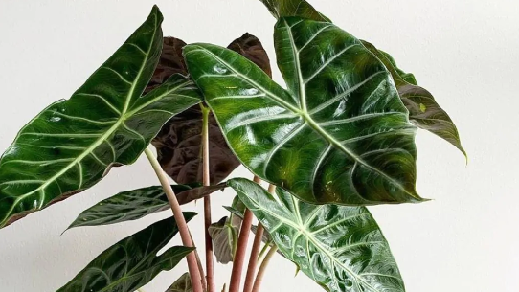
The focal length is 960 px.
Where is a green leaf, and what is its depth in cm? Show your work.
Location: (314, 116)
Edge pixels: (188, 45), (414, 175)
Size in the image = sqrt((414 - 188)**2 + (175 - 45)**2) = 261 px
Physical size ~ 25.0 cm
Depth = focal length * physical size / size in the image = 960 * 25.0 / 261 = 92.0 cm
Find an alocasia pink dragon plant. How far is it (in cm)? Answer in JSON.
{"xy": [267, 212], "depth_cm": 105.5}
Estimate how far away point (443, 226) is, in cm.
155.9
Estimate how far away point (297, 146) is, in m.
0.904
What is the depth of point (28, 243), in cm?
155.9
